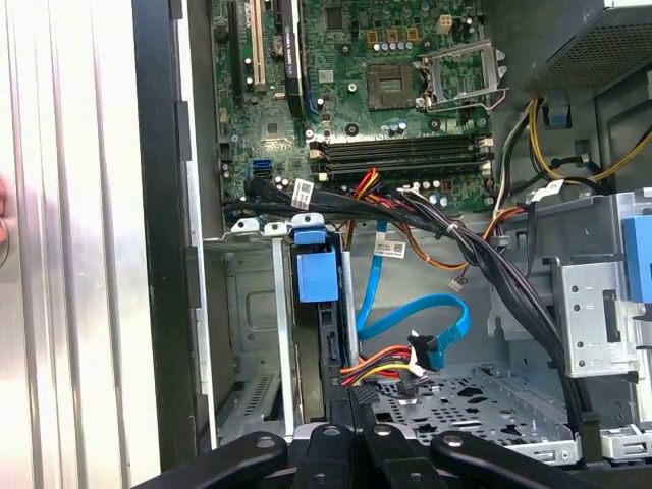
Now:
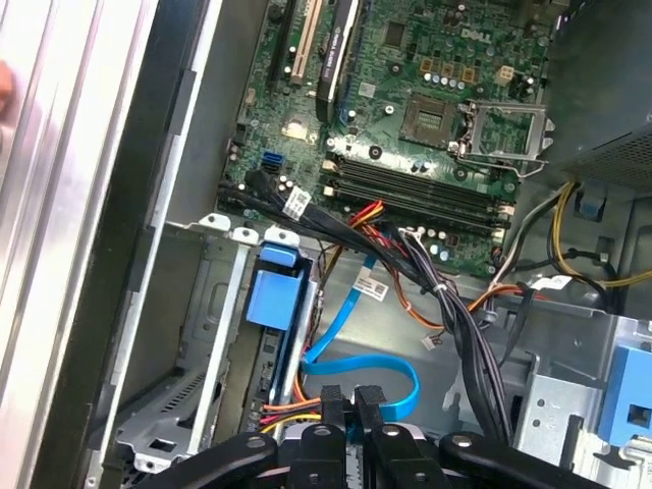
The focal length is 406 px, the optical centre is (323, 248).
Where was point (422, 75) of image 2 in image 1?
[371, 47]
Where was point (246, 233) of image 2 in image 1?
[275, 227]
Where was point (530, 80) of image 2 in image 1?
[469, 21]
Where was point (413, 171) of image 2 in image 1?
[391, 136]
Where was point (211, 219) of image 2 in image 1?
[240, 225]
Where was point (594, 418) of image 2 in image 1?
[623, 287]
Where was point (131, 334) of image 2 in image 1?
[206, 346]
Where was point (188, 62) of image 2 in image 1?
[178, 93]
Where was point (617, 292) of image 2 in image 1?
[606, 183]
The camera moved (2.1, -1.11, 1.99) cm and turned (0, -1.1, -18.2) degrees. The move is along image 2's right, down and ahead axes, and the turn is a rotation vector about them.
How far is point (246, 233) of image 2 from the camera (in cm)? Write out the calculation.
Match in image 1: (275, 227)
Lens distortion: small
Corrected for the turn = (275, 227) rotated by (0, 1.1, 18.2) degrees = (292, 214)
Disparity in x = 292 − 246 = 46 px
Pixels from centre = 292 − 323 = -31 px
Depth = (focal length × move right − pixels from centre × move ahead) / disparity = (406 × 2.1 − (-31) × 1.99) / 46 = (852.6 − (-61.69)) / 46 = 914.29 / 46 = 19.9 cm
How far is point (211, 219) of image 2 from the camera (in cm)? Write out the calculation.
Match in image 1: (240, 225)
Lens distortion: small
Corrected for the turn = (240, 225) rotated by (0, 1.1, 18.2) degrees = (259, 202)
Disparity in x = 259 − 211 = 48 px
Pixels from centre = 259 − 323 = -64 px
Depth = (focal length × move right − pixels from centre × move ahead) / disparity = (406 × 2.1 − (-64) × 1.99) / 48 = (852.6 − (-127.36)) / 48 = 979.96 / 48 = 20.4 cm
